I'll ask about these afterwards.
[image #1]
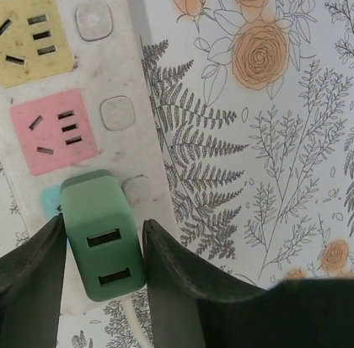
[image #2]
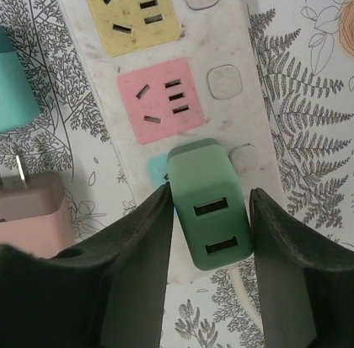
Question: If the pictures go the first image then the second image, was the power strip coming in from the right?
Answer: no

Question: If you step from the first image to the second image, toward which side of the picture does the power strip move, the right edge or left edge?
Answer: right edge

